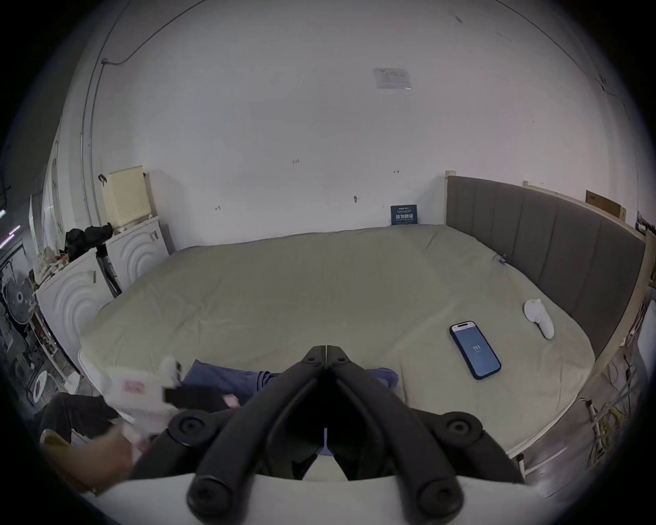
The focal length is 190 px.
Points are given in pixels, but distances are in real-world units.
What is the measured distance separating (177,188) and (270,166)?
0.85 metres

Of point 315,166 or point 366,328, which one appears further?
point 315,166

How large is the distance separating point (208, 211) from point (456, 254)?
62.55 inches

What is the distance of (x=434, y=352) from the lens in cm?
34.3

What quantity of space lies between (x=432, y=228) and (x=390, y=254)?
42.4cm

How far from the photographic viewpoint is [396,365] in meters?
0.34

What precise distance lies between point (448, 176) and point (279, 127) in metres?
1.09

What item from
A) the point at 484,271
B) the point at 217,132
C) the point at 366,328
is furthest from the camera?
the point at 217,132

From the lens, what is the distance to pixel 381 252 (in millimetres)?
806

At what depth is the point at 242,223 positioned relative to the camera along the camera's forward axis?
1.30 m

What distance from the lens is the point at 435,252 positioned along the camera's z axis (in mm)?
722

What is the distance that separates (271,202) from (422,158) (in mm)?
1028

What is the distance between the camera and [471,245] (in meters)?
0.69

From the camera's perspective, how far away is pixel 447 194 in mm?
1006

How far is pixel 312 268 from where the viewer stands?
76.0 centimetres

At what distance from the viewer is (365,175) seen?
111.0cm

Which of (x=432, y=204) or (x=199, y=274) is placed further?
(x=432, y=204)

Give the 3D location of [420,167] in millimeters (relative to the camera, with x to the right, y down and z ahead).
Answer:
(586, -606, 1049)

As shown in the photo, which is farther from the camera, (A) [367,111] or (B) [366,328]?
(A) [367,111]

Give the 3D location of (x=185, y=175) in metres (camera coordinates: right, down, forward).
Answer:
(-1.114, -0.684, 1.148)

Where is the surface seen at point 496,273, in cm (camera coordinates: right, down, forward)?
(56.3, 3.5, 49.0)

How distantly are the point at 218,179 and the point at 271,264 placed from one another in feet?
2.85

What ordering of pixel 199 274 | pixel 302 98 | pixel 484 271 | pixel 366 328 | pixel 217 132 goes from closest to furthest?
pixel 366 328, pixel 484 271, pixel 199 274, pixel 302 98, pixel 217 132
